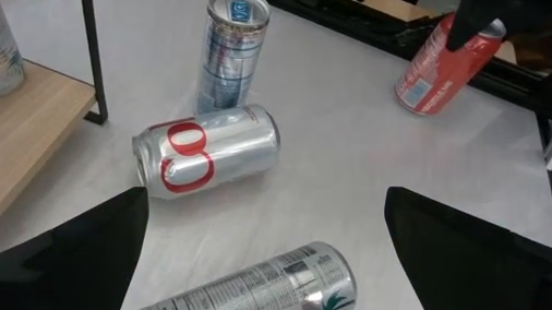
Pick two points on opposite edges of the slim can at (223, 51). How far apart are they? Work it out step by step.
Actual span ~ 4.9 cm
Edges: (203, 49), (258, 56)
Span in pixels = sqrt((258 - 203)**2 + (56 - 49)**2) = 55 px
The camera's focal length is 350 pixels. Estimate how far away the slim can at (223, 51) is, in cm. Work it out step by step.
Distance from the camera = focal length * actual span / span in pixels = 350 * 4.9 / 55 = 31.2 cm
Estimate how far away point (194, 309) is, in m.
0.221
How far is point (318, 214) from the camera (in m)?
0.342
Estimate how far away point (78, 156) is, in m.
0.334
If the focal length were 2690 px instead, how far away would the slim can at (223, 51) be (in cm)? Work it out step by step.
Distance from the camera = focal length * actual span / span in pixels = 2690 * 4.9 / 55 = 239.7 cm
